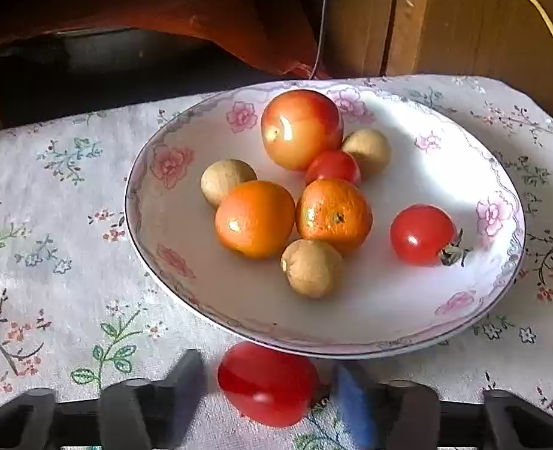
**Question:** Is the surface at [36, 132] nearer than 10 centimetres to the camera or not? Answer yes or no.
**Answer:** No.

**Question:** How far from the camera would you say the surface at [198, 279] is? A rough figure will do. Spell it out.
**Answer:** Seventeen centimetres.

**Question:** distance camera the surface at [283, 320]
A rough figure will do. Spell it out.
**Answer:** Sixteen centimetres.

